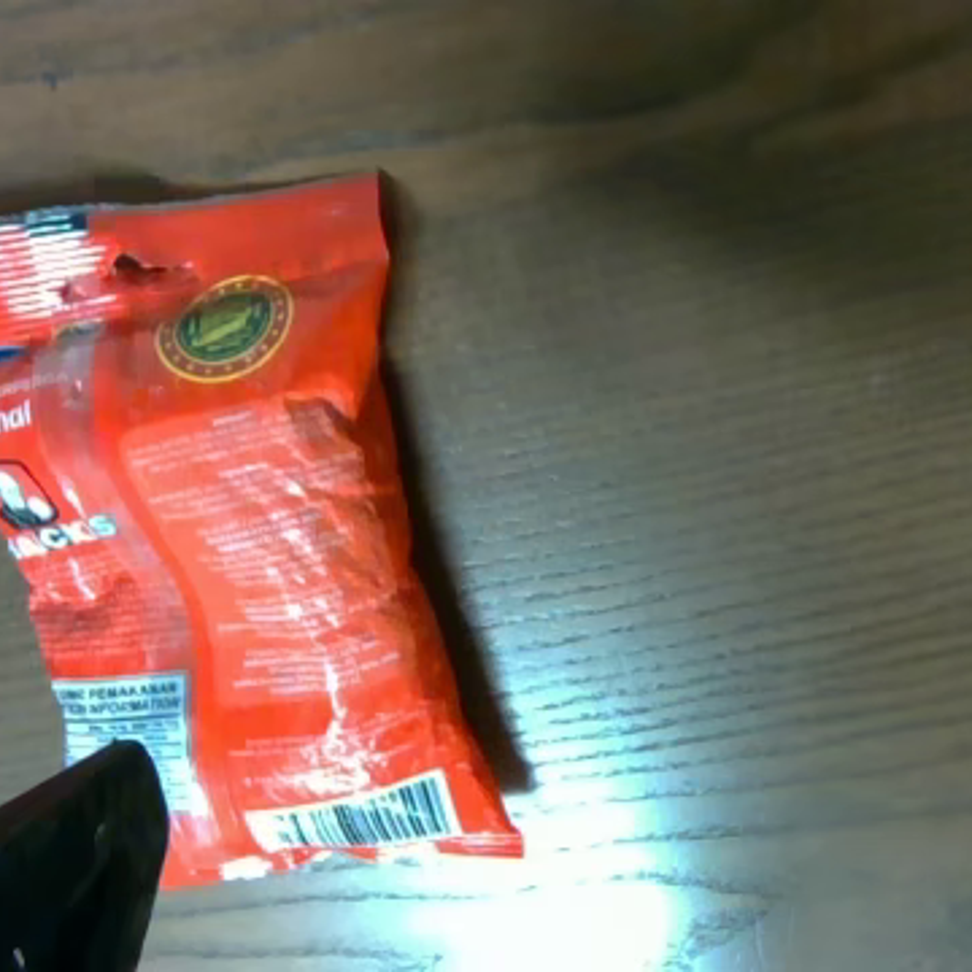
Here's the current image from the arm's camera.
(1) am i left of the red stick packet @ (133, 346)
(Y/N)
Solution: N
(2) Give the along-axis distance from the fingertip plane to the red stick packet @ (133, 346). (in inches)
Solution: About 4.1 inches along the axis.
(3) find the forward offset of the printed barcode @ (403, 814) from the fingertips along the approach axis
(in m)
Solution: Looks like 0.073 metres.
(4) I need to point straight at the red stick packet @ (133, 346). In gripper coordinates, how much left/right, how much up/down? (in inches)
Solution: Move the gripper 3.7 inches left and 0.8 inches up.
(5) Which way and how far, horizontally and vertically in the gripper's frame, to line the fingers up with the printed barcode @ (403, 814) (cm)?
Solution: Aligning the claw with the printed barcode @ (403, 814) in the end effector's frame takes 4.0 centimetres left and 7.6 centimetres down.
